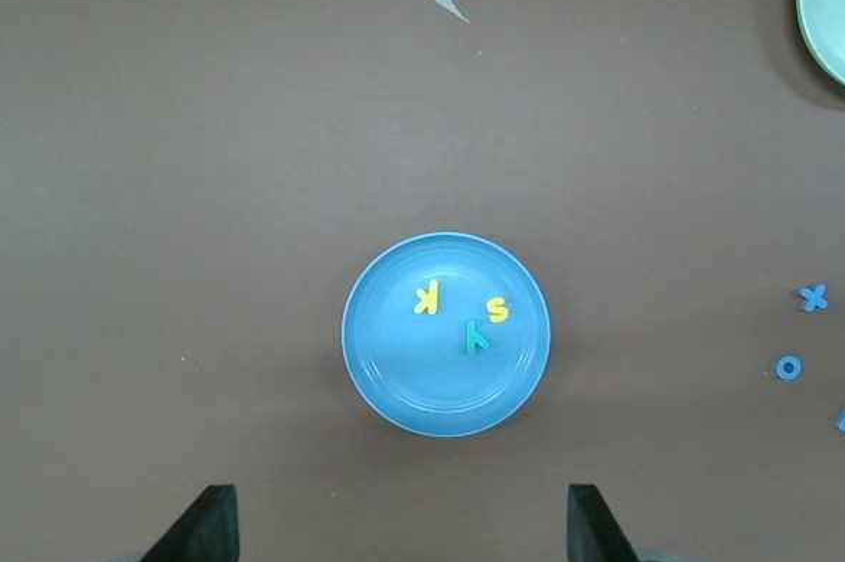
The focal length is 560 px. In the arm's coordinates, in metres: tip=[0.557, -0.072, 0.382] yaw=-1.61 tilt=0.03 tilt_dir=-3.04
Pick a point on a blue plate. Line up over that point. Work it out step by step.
Blue plate: pixel (446, 323)
Where the gripper would land: (427, 302)
Offset right in the picture ~ 0.018 m
Offset up in the picture ~ -0.022 m
Picture right, in the arm's axes = (cos(yaw), sin(yaw)) = (cos(-1.61), sin(-1.61)) = (-0.039, -0.999)
Picture up, in the arm's axes = (-sin(yaw), cos(yaw)) = (0.999, -0.039)
Move = offset right * picture right + offset up * picture up = 0.018 * (-0.039, -0.999) + (-0.022) * (0.999, -0.039) = (-0.023, -0.017) m
Goal = tip + move = (0.557, -0.072) + (-0.023, -0.017) = (0.534, -0.089) m
Length of the move = sqrt((-0.023)**2 + (-0.017)**2) = 0.029 m
Lined up before the move (within 0.02 m)? 0.029 >= 0.02, so no
